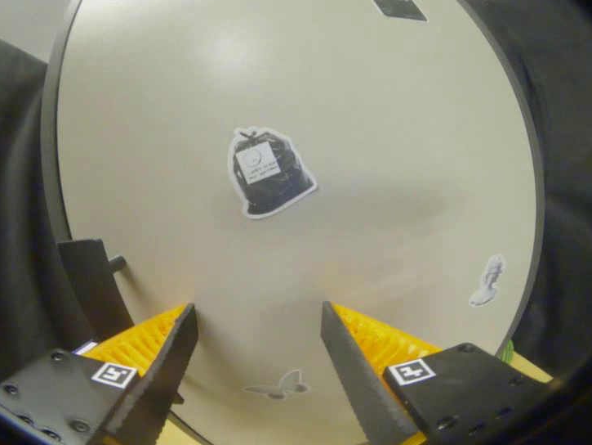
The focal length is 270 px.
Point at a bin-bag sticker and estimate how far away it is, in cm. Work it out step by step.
Pixel: (269, 171)
Endpoints: (232, 182), (296, 150)
Size in pixels = sqrt((296 - 232)^2 + (182 - 150)^2) = 72 px
Real size ≈ 3.6 cm
Depth = focal length * real size / size in pixels = 270 * 3.6 / 72 = 13.5 cm
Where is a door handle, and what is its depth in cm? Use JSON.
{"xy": [94, 286], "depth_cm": 9.8}
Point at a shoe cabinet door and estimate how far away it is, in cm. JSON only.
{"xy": [300, 100], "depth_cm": 12.7}
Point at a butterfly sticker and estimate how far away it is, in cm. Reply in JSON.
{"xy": [280, 392], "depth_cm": 13.8}
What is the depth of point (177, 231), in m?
0.133
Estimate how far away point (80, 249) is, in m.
0.096
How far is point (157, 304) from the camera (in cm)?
13.6
